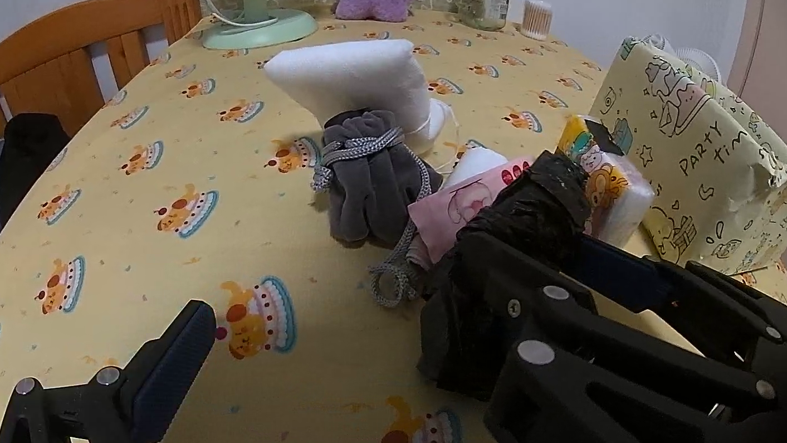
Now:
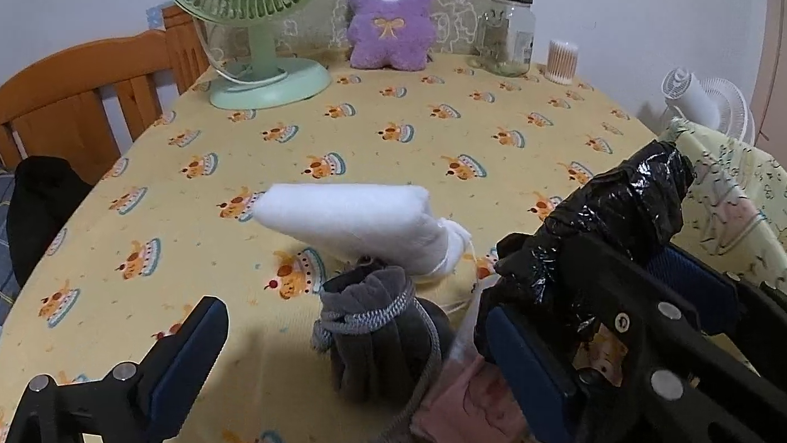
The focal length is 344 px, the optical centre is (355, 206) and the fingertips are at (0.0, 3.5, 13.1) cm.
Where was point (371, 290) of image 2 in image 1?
[367, 120]
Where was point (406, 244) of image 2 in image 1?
[396, 82]
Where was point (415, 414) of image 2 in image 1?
[412, 242]
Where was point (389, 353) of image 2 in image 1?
[384, 184]
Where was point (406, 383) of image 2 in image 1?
[401, 212]
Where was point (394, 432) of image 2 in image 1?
[393, 263]
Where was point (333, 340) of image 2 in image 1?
[333, 173]
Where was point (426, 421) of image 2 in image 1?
[421, 234]
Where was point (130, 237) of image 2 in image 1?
[132, 144]
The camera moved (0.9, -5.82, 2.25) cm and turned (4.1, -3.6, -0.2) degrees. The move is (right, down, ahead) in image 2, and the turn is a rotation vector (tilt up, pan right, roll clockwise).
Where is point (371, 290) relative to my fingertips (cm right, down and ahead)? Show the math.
Match in image 1: (367, 120)
Lens distortion: small
With the camera's turn undone = (367, 120) rotated by (-4.1, 3.6, 0.2) degrees = (389, 146)
Disparity in y = 146 − 290 = -144 px
Pixels from centre = 146 − 206 = -60 px
Depth = (focal length × move down − pixels from centre × move ahead) ÷ disparity = (344 × (-5.82) − (-60) × 2.25) ÷ (-144) = (-2002.08 − (-135)) ÷ (-144) = -1867.08 ÷ (-144) = 13.0 cm
Right of the camera = (x − centre x) × depth ÷ focal length = (371 − 355) × 13.0 ÷ 344 = 0.6 cm
Down from the camera = (y − centre y) × depth ÷ focal length = (290 − 206) × 13.0 ÷ 344 = 3.2 cm
From the fingertips = (right, down, depth) − fingertips = (0.6, 3.2, 13.0) − (0.0, 3.5, 13.1) = (0.6, -0.3, -0.1) cm
Would closing now pinch that exact spot? yes
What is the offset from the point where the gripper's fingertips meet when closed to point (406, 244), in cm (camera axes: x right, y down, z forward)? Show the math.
Match in image 1: (396, 82)
Lens distortion: small
With the camera's turn undone = (396, 82) rotated by (-4.1, 3.6, 0.2) degrees = (417, 108)
Disparity in y = 108 − 244 = -136 px
Pixels from centre = 108 − 206 = -98 px
Depth = (focal length × move down − pixels from centre × move ahead) ÷ disparity = (344 × (-5.82) − (-98) × 2.25) ÷ (-136) = (-2002.08 − (-220.5)) ÷ (-136) = -1781.58 ÷ (-136) = 13.1 cm
Right of the camera = (x − centre x) × depth ÷ focal length = (406 − 355) × 13.1 ÷ 344 = 1.9 cm
Down from the camera = (y − centre y) × depth ÷ focal length = (244 − 206) × 13.1 ÷ 344 = 1.4 cm
From the fingertips = (right, down, depth) − fingertips = (1.9, 1.4, 13.1) − (0.0, 3.5, 13.1) = (1.9, -2.1, 0.0) cm
Would closing now pinch that exact spot? no
